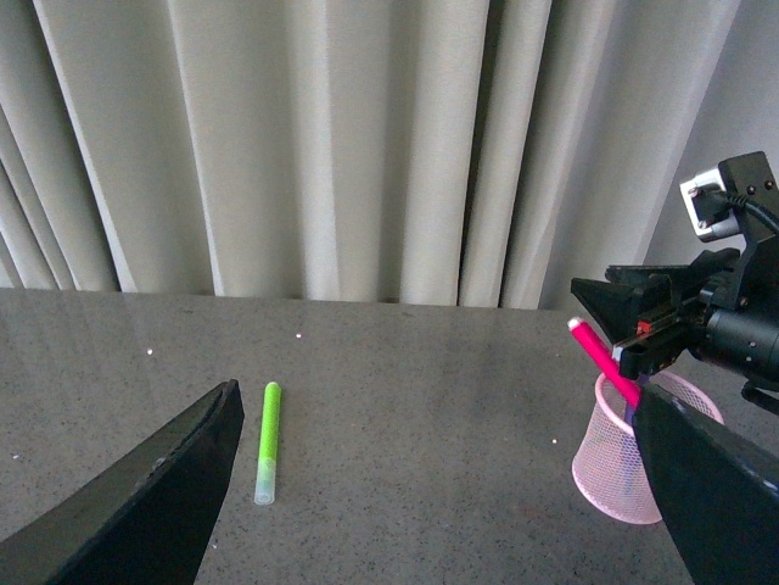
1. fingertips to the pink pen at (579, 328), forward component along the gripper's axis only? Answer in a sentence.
Along the tool axis, the pink pen at (579, 328) sits beyond the tool tip by 17.8 cm.
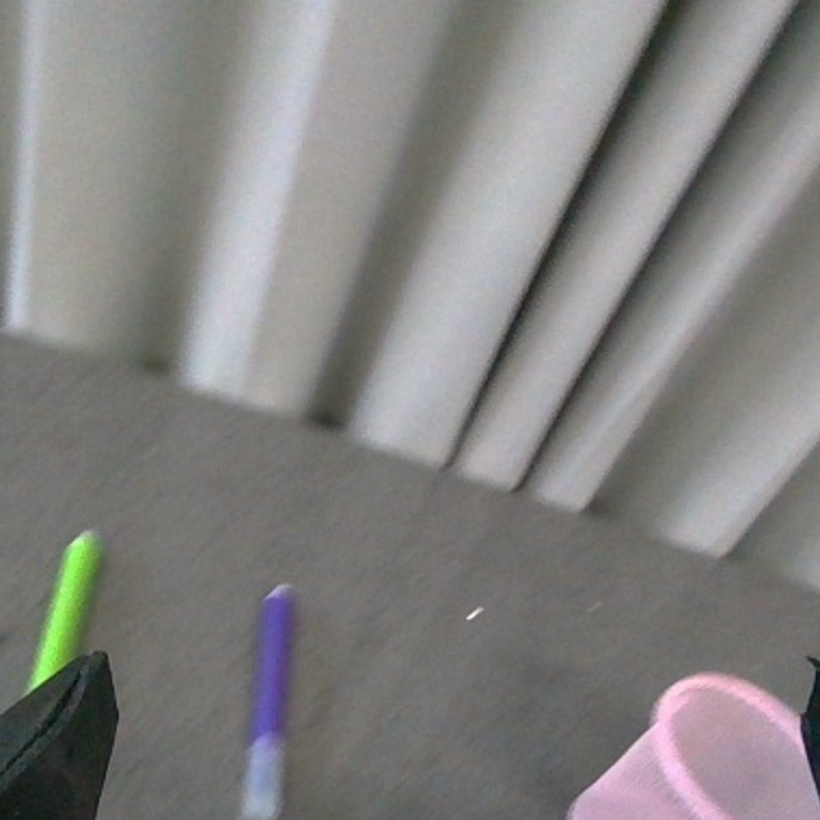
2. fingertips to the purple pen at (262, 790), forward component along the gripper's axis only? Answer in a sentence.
Along the tool axis, the purple pen at (262, 790) sits beyond the tool tip by 19.9 cm.
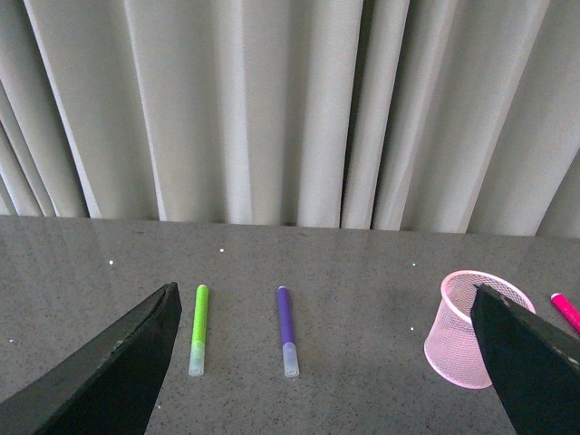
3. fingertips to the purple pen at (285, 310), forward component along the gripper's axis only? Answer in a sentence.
Along the tool axis, the purple pen at (285, 310) sits beyond the tool tip by 27.1 cm.
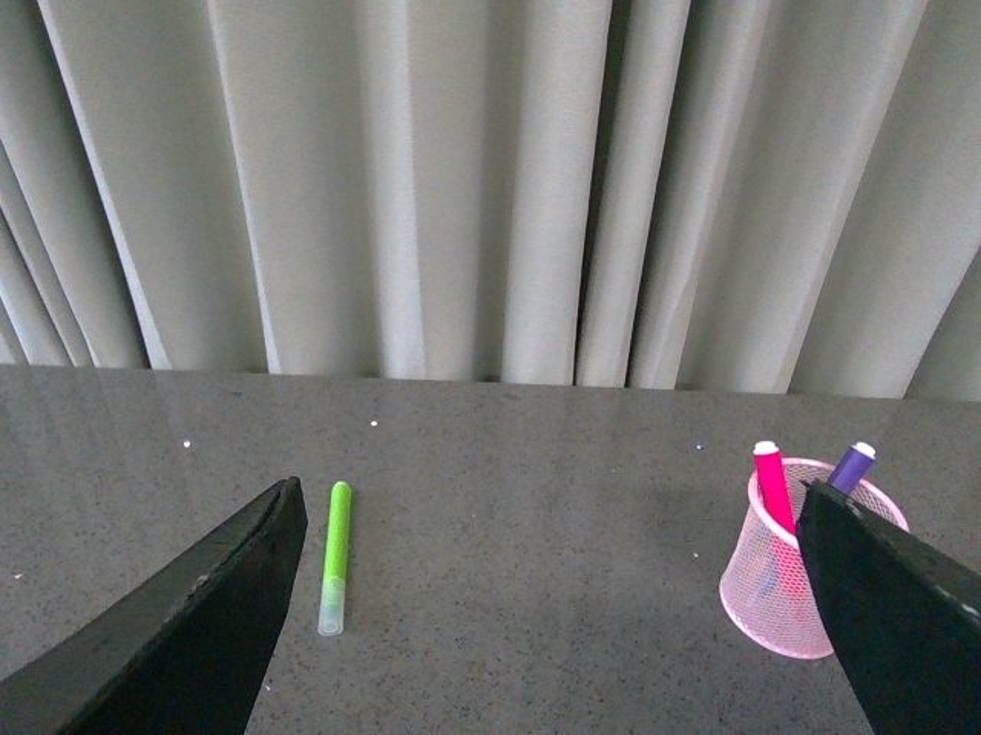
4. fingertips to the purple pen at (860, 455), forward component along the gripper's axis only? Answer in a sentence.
Along the tool axis, the purple pen at (860, 455) sits beyond the tool tip by 18.4 cm.
